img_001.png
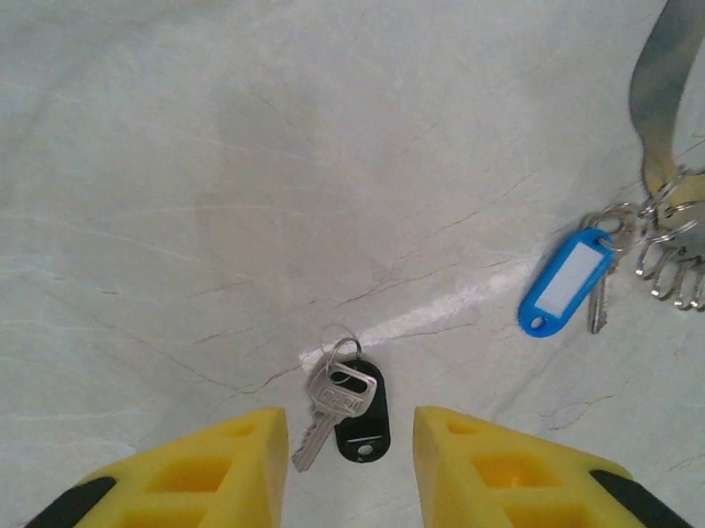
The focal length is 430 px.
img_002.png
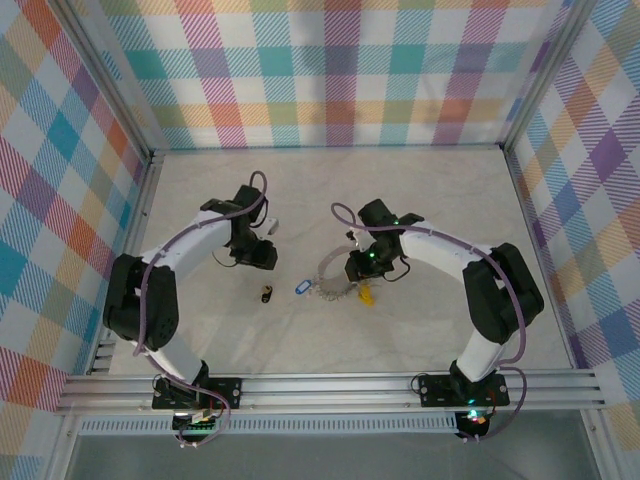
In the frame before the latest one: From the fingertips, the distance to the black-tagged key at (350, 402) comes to eight centimetres.
